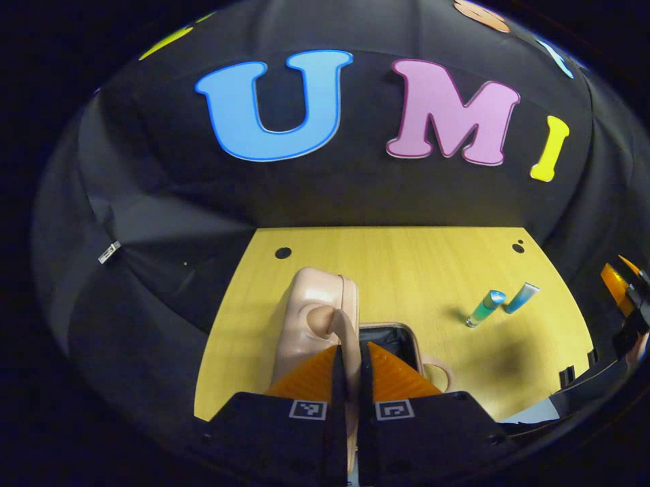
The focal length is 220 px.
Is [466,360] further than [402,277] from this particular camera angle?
No

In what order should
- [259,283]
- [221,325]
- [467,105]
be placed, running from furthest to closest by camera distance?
[259,283] → [221,325] → [467,105]

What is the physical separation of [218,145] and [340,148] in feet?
1.03

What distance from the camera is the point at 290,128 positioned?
421 mm

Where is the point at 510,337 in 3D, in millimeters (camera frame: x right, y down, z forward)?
(463, 277, 350)

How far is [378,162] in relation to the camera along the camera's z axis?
0.50 meters

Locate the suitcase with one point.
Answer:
(317,325)

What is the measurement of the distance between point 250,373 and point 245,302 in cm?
22.9

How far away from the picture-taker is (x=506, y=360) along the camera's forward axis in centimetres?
30.5

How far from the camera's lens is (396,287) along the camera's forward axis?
554 mm

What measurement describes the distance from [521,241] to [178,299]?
134.8 cm

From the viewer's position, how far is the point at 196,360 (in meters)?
0.64

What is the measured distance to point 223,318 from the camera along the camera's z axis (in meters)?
0.52

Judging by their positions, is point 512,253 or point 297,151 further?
point 512,253

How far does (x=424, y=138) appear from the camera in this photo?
1.393 ft

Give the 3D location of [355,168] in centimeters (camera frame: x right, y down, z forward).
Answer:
(7.4, -21.9, 52.2)

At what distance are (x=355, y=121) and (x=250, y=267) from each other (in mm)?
560

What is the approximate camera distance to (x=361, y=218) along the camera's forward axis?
695 mm
